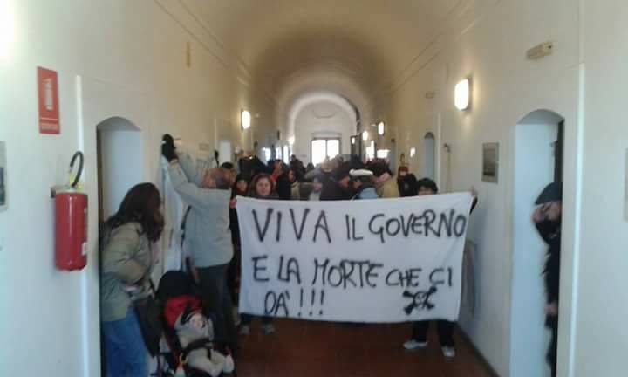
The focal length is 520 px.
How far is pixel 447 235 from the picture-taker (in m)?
4.57

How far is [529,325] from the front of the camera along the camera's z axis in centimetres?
408

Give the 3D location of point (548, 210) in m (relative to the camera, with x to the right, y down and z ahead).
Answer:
(1.57, 0.15, 3.51)

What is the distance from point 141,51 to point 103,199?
3.81 feet

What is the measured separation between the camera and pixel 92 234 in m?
3.16

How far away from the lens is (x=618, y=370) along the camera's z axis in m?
2.51

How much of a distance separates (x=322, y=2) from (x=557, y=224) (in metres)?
5.93

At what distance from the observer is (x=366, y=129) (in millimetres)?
17344

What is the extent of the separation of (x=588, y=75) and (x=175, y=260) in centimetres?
362

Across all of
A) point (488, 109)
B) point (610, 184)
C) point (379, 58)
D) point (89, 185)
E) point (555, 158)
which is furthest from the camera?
point (379, 58)

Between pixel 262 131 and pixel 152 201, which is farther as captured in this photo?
pixel 262 131

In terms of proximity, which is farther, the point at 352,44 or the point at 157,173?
the point at 352,44

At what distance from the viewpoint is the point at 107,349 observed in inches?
136

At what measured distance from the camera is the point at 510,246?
4070 mm

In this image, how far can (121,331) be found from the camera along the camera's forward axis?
340cm

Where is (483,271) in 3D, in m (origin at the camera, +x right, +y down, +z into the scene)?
(1.56, 0.76, 4.81)

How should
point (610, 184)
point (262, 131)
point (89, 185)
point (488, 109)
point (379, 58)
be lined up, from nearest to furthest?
point (610, 184) → point (89, 185) → point (488, 109) → point (379, 58) → point (262, 131)

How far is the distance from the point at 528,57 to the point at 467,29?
1.67m

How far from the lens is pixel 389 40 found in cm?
875

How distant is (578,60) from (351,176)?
3524 millimetres

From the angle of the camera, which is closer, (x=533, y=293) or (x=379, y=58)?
(x=533, y=293)

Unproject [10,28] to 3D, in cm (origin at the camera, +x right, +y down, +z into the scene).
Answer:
(-134, -71, 232)

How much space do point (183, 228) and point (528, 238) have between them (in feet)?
9.86
